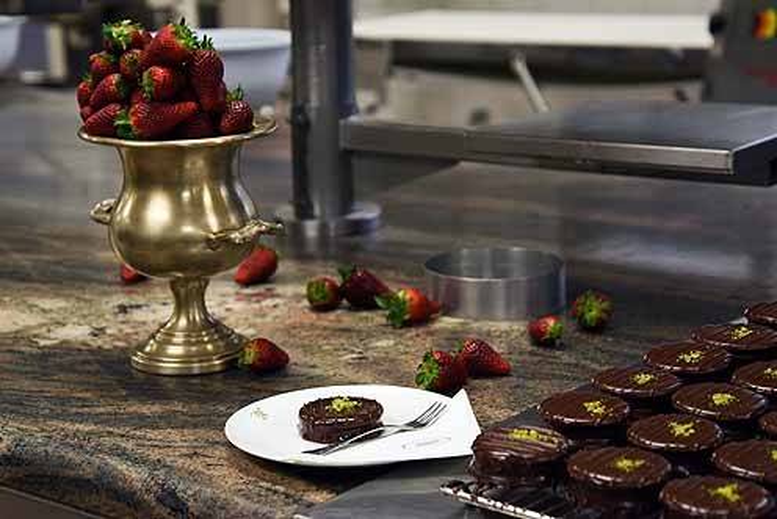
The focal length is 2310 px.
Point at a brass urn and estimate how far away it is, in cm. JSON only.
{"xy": [182, 239], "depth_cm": 208.6}
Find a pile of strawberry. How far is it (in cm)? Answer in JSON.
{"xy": [159, 87], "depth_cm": 202.3}
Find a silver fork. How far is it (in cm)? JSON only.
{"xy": [386, 430], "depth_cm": 190.1}
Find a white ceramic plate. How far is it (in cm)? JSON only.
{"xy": [400, 408], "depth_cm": 196.8}
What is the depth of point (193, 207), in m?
2.089
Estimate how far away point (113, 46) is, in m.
2.060
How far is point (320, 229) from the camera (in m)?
2.691
